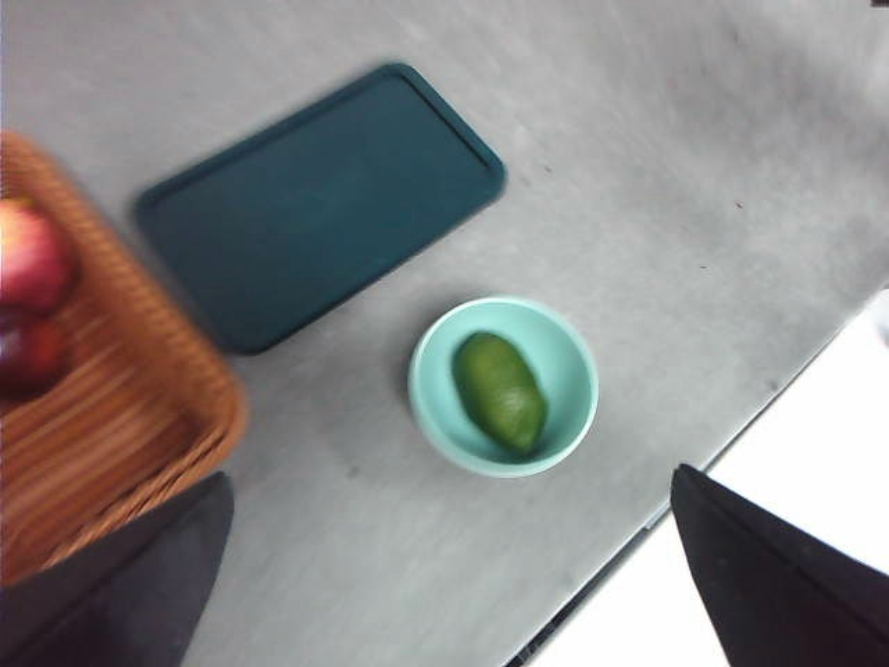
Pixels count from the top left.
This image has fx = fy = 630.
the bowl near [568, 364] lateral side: Right.
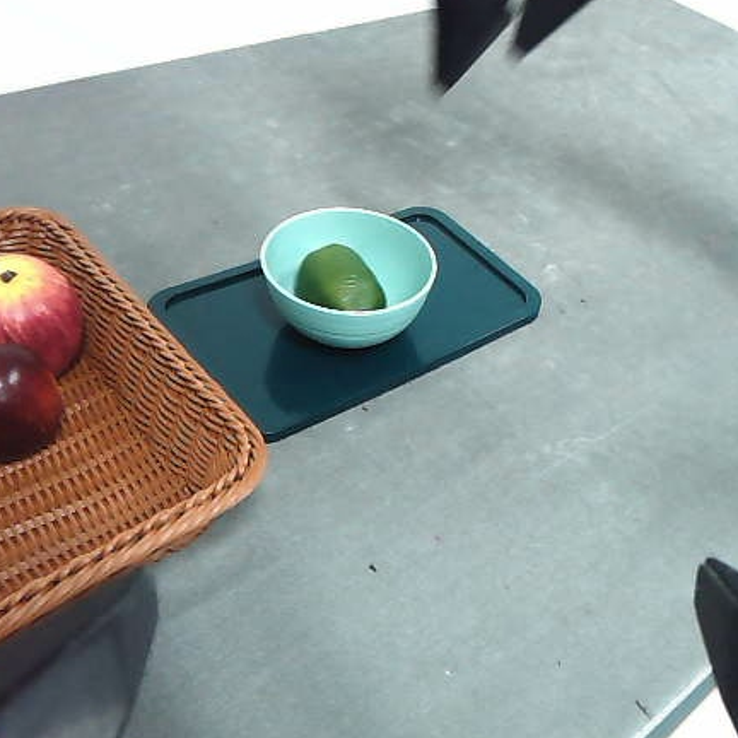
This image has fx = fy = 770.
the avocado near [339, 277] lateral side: Left.
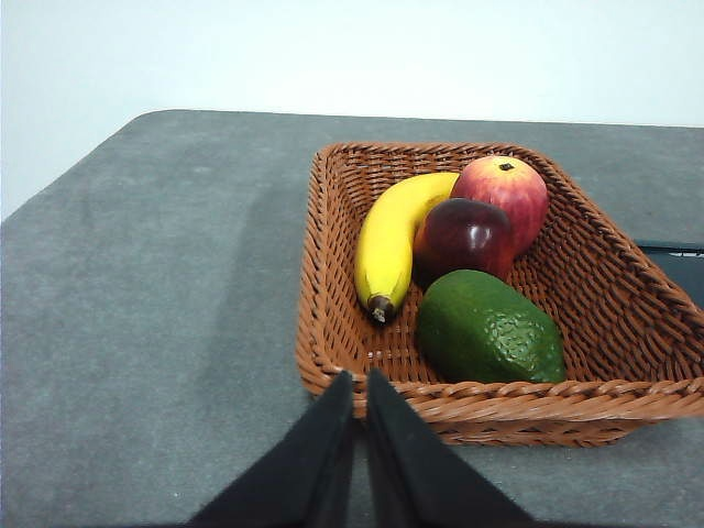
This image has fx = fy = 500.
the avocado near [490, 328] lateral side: Right.
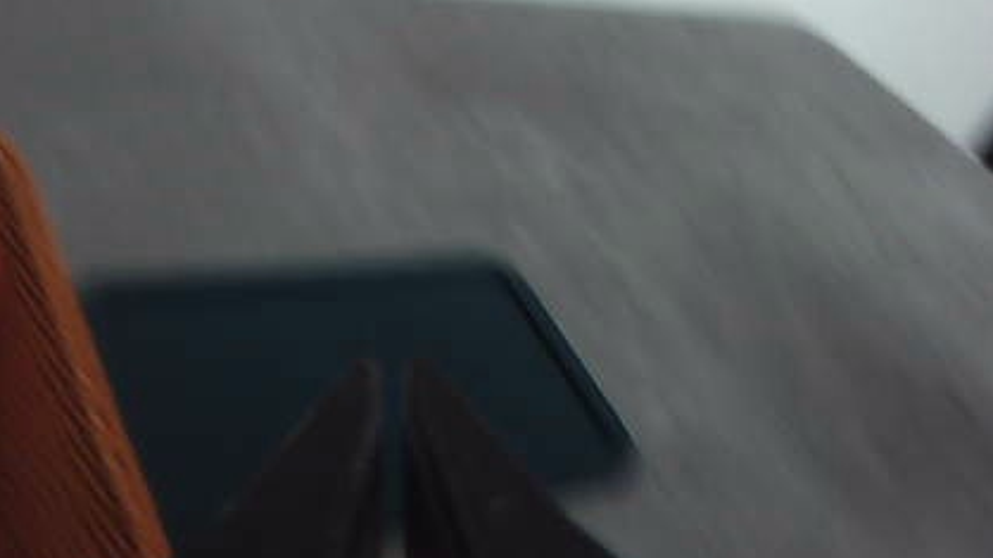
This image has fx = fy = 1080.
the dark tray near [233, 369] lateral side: Left.
